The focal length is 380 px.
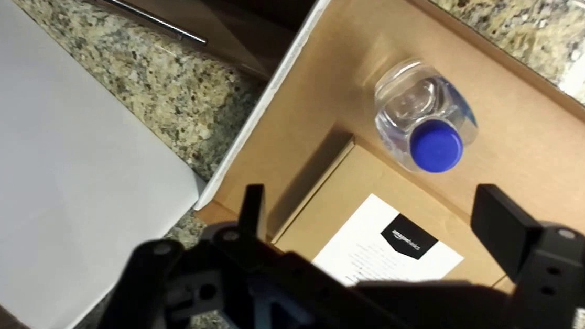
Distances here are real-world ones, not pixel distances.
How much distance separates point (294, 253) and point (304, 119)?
33.8 centimetres

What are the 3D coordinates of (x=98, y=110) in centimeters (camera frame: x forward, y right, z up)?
(42.6, -21.3, 6.0)

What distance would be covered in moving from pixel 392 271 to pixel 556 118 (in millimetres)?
240

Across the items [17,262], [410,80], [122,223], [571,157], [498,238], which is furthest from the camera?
[571,157]

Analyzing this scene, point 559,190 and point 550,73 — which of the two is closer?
point 550,73

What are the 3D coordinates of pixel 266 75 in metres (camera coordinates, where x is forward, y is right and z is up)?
(0.452, -0.031, 0.105)

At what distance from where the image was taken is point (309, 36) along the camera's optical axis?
1.294ft

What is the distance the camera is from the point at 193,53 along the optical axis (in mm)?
436

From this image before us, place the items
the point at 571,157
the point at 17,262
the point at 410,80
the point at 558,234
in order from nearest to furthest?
the point at 558,234 → the point at 17,262 → the point at 410,80 → the point at 571,157

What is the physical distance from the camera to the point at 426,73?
0.320 meters

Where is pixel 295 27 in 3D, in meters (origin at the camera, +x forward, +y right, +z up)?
(1.225, 0.011, 0.438)

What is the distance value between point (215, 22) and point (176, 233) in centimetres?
44.2

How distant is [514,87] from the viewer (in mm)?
373

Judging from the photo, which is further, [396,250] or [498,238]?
[396,250]

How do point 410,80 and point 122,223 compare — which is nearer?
point 410,80

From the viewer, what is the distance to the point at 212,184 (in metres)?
0.442

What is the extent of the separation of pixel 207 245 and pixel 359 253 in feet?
1.209

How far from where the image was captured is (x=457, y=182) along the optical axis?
1.381 feet

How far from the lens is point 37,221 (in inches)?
11.49

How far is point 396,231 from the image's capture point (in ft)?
1.437

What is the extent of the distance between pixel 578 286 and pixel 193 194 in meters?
0.406

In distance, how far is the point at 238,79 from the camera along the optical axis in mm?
433

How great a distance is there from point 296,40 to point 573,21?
25.5 centimetres
